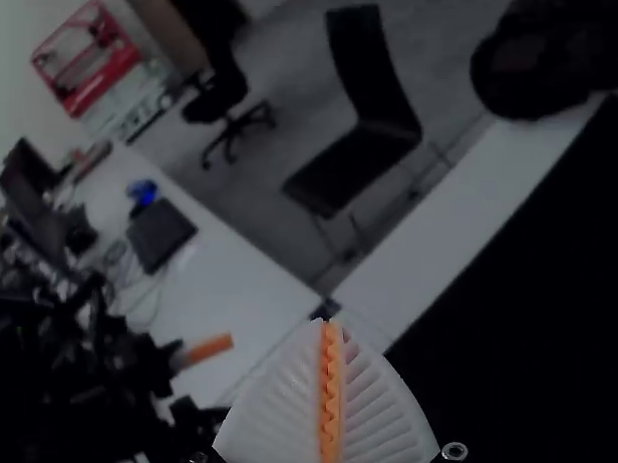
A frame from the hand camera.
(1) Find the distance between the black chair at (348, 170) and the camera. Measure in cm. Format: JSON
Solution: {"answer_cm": 176.4}
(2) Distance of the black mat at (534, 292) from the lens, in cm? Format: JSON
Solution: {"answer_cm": 62.6}
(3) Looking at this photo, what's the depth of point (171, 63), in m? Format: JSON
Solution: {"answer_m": 4.403}
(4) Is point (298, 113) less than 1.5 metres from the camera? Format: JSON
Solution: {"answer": false}
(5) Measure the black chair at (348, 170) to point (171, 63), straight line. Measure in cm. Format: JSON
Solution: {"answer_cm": 319.5}
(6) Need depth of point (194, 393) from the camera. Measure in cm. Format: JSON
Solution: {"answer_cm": 88.1}
